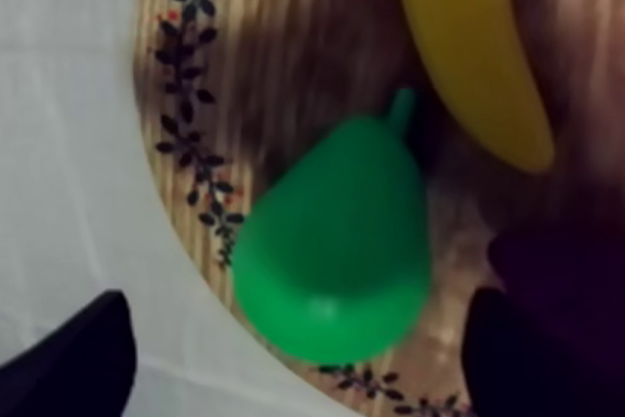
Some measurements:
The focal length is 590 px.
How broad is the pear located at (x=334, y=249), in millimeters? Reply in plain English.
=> The real width of the pear located at (x=334, y=249) is roughly 63 millimeters.
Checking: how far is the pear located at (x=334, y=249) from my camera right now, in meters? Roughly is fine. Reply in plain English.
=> Relative to the camera, the pear located at (x=334, y=249) sits at a depth of 0.17 meters.
